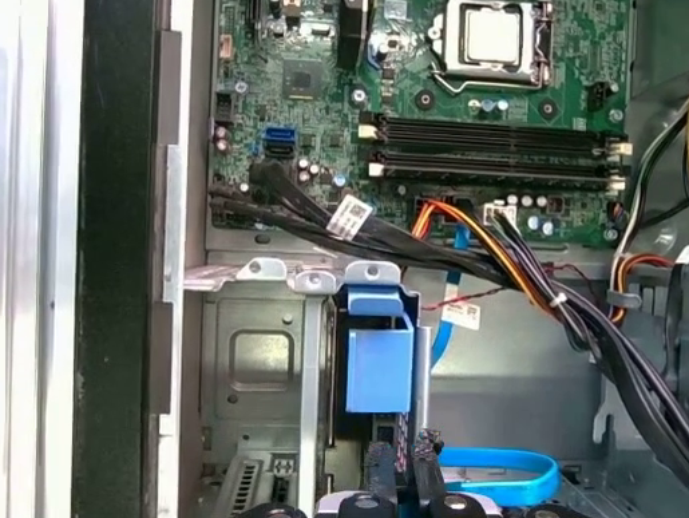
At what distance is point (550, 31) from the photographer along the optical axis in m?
0.31

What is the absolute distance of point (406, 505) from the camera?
0.418ft

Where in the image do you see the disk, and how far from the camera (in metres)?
(381,356), 0.166 metres

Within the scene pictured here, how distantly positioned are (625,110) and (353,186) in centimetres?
17.5

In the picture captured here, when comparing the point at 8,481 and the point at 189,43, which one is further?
the point at 8,481

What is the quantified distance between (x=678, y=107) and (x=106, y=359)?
0.34 metres

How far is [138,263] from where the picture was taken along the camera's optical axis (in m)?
0.14

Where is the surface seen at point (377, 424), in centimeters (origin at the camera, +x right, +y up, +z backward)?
(1.1, -5.4, -17.1)

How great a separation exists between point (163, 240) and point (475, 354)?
0.23 m

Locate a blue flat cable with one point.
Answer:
(539, 485)

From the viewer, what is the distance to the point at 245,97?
0.30 meters

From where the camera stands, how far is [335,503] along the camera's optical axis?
0.379ft

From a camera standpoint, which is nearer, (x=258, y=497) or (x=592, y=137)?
(x=258, y=497)

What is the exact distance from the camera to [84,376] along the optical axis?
0.474ft

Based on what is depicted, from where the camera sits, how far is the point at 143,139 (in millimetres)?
144

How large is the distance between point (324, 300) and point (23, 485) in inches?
10.43

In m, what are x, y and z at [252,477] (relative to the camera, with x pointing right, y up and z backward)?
(-0.049, -0.117, -0.285)

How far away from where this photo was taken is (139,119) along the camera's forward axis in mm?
143
